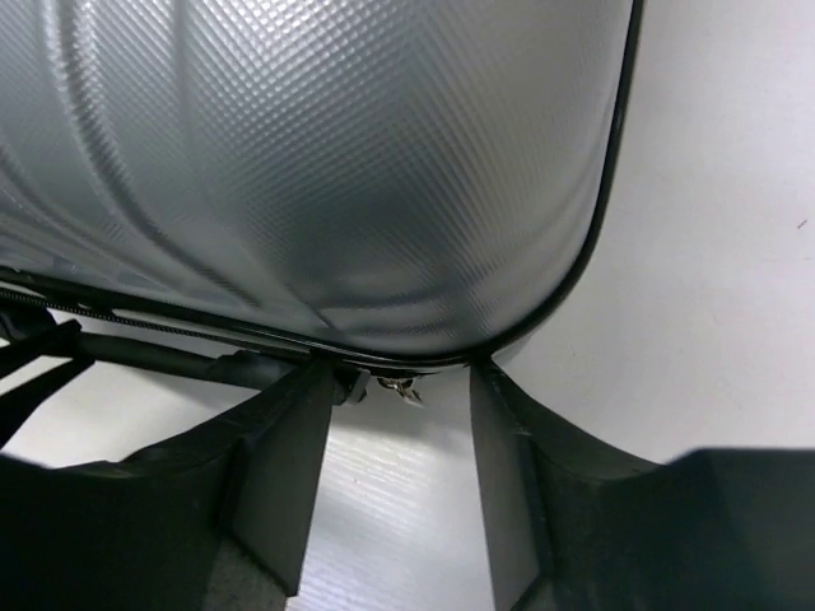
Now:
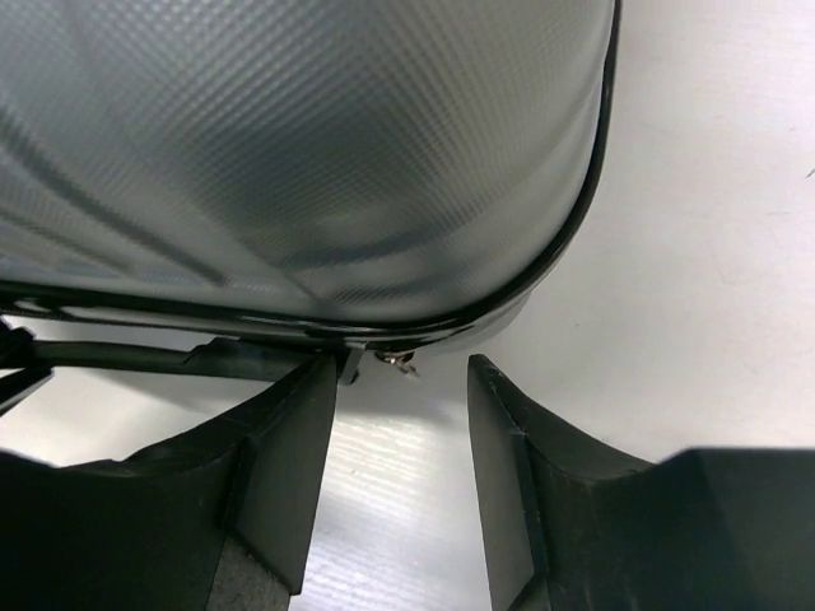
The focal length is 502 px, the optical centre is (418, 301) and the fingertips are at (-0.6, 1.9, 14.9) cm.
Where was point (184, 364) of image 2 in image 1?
[207, 371]
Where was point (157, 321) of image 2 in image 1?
[191, 328]
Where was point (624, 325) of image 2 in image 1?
[620, 359]
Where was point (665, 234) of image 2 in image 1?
[660, 277]
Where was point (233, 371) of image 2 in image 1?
[251, 381]
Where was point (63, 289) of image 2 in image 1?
[118, 294]
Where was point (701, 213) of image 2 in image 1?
[695, 258]
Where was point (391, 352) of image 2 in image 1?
[393, 379]
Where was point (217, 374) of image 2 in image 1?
[235, 383]
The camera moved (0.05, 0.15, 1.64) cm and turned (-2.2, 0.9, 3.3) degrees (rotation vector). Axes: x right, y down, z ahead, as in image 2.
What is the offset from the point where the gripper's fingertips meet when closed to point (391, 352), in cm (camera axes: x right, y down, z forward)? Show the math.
In image 1: (393, 379)
Lens distortion: small
Without the rotation = (393, 379) rotated by (2.2, -0.9, -3.3) degrees = (389, 361)
Shift in y = 361 - 352 = 9 px, too small to triangulate
Depth: about 14.4 cm
Right of the camera = (x - centre x) * depth / focal length = (391 - 418) * 14.4 / 502 = -0.8 cm
Down from the camera = (y - centre y) * depth / focal length = (352 - 301) * 14.4 / 502 = 1.5 cm
Offset = (right, down, depth) - fingertips = (-0.8, 1.5, 14.4) - (-0.6, 1.9, 14.9) = (-0.2, -0.4, -0.5) cm
Is that point where the fingertips would close? yes
